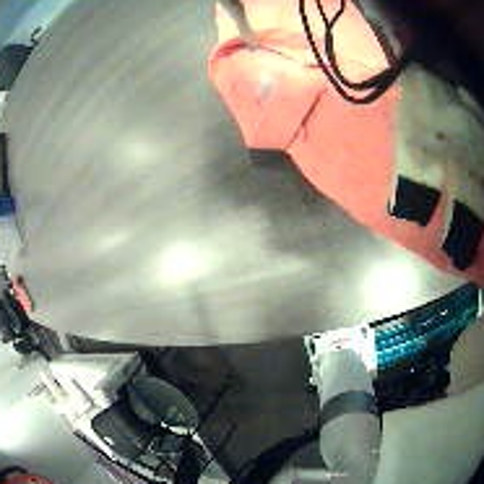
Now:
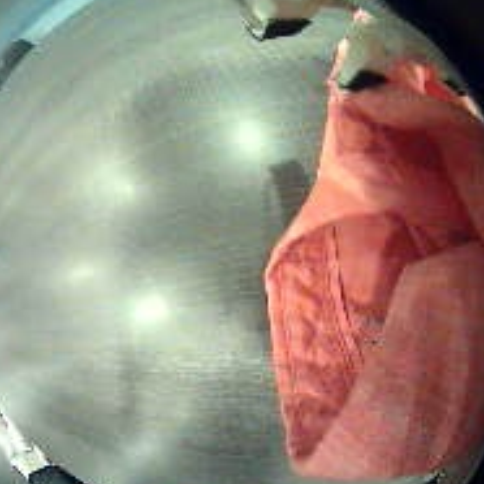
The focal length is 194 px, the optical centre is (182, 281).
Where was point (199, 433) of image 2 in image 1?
[235, 160]
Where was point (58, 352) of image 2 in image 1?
[138, 169]
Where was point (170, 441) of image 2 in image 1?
[220, 180]
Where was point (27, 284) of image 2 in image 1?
[110, 145]
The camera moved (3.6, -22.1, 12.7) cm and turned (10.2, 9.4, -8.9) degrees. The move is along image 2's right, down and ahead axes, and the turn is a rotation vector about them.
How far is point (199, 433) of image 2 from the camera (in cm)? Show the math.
In image 1: (235, 160)
Lens distortion: too large to triangulate
Depth by eye: about 12.5 cm
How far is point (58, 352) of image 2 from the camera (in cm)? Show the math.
In image 1: (138, 169)
Lens distortion: too large to triangulate
Depth by eye: about 17.9 cm
